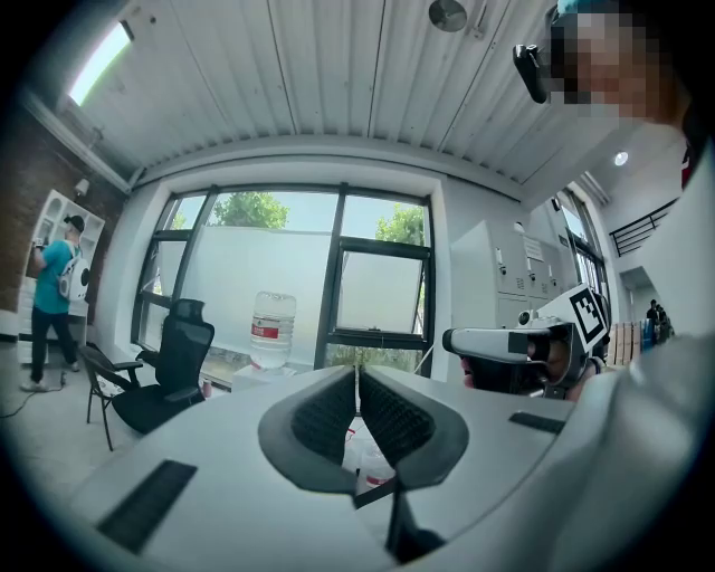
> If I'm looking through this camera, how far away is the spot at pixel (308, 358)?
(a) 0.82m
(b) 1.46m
b
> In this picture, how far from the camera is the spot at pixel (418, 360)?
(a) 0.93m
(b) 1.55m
b
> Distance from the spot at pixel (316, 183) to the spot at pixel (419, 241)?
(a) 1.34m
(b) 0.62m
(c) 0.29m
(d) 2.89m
a
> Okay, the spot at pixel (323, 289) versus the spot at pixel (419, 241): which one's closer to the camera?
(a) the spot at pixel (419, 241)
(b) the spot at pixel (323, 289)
b
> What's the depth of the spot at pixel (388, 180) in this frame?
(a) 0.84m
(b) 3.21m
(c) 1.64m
c
